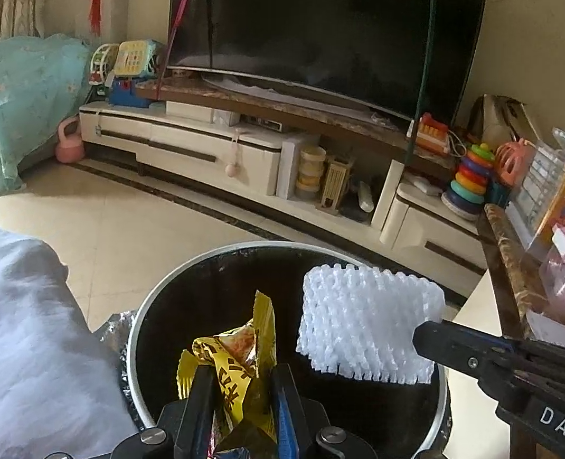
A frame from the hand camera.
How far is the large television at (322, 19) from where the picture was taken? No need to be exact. 112 cm
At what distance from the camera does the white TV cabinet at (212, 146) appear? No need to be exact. 129 cm
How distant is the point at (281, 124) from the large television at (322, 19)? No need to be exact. 49 cm
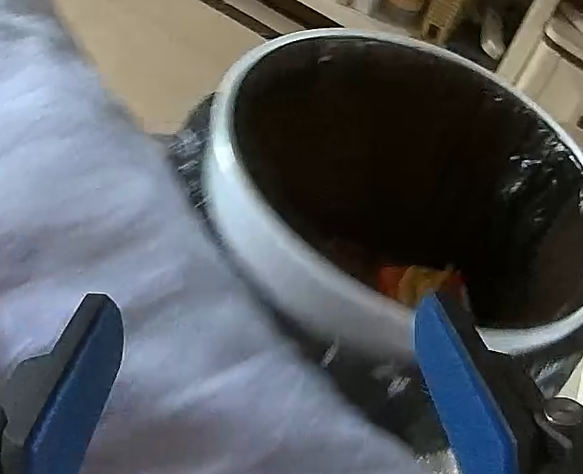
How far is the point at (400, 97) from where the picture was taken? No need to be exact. 35 cm
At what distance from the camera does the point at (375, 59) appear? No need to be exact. 34 cm
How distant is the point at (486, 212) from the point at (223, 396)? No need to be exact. 23 cm
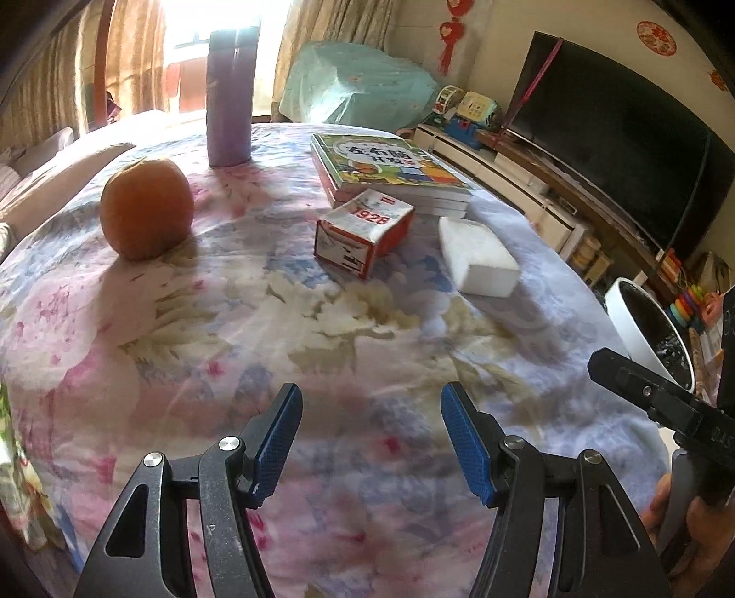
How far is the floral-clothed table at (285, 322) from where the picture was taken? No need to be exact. 19 cm
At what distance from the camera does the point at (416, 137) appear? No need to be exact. 168 cm
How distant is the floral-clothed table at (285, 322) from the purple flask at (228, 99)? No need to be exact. 33 cm
